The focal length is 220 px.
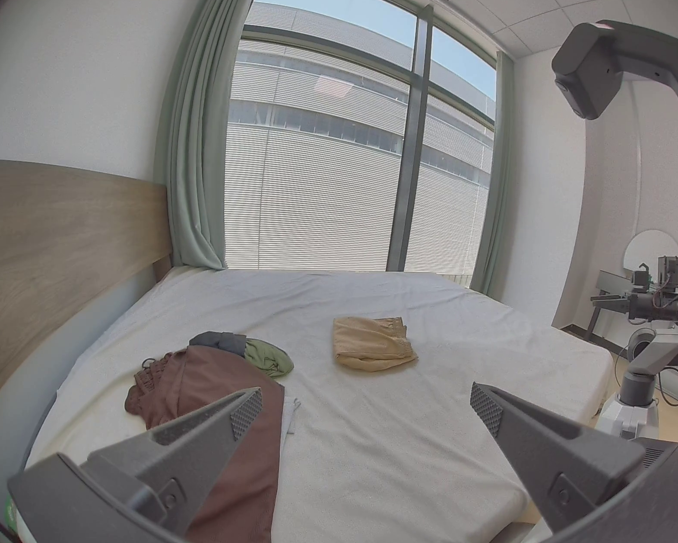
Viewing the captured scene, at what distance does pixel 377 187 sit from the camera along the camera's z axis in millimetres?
1693

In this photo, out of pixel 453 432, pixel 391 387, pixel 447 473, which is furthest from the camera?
pixel 391 387

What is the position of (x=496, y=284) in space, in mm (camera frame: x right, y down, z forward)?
(1608, 128, 1955)

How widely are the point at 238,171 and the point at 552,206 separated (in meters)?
2.494

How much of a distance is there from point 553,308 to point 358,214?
6.232ft

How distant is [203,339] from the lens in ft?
1.677

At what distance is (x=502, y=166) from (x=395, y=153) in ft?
3.660

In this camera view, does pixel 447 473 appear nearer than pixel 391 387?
Yes

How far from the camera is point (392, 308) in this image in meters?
0.989

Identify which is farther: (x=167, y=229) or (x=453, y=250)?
(x=453, y=250)

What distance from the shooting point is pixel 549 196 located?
1.418 meters

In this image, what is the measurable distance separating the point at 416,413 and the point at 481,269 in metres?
2.002

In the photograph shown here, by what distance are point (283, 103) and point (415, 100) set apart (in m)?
1.055

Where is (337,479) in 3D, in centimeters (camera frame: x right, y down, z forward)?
(-1.1, 32.8, 27.3)

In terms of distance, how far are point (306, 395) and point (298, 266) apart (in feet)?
3.953

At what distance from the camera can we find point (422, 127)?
4.973ft

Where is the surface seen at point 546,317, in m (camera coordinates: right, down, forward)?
(1.836, 0.408, 1.470)

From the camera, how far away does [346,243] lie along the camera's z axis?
1.714 m

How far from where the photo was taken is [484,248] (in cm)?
191.1

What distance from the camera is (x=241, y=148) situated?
1276 millimetres

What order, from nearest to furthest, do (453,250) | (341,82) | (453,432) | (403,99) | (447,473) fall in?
(447,473) < (453,432) < (341,82) < (403,99) < (453,250)

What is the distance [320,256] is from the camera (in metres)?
1.657
